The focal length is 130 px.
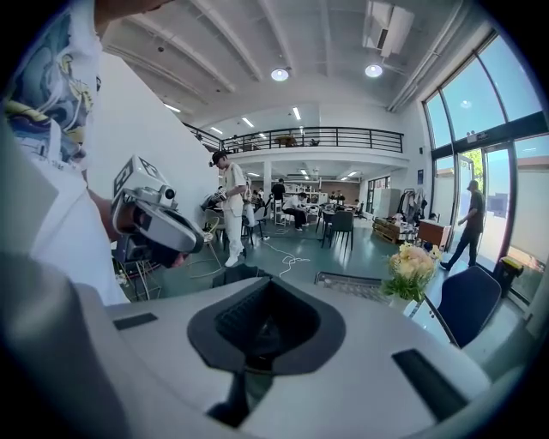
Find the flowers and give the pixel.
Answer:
(411, 265)

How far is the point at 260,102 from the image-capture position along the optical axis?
4178 millimetres

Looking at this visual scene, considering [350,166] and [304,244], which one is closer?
[304,244]

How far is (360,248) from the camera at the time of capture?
8.389 feet

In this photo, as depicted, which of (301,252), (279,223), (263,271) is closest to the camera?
(263,271)

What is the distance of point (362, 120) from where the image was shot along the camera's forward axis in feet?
12.04

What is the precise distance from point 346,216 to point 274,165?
4.03 meters

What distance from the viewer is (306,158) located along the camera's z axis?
448.1cm

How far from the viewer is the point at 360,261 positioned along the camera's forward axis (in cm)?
204.2

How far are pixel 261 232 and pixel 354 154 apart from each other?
422.3 centimetres

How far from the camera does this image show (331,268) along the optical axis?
186.5 cm

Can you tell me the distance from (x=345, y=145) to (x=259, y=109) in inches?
145.71

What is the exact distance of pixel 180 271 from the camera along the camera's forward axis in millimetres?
1666

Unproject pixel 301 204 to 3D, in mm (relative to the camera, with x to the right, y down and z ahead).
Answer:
(963, -397, 4336)

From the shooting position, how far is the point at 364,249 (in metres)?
2.48

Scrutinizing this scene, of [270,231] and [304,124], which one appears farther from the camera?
[304,124]

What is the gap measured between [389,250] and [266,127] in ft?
20.50

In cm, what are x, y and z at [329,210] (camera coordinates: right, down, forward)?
(129.2, -12.8, 280.9)
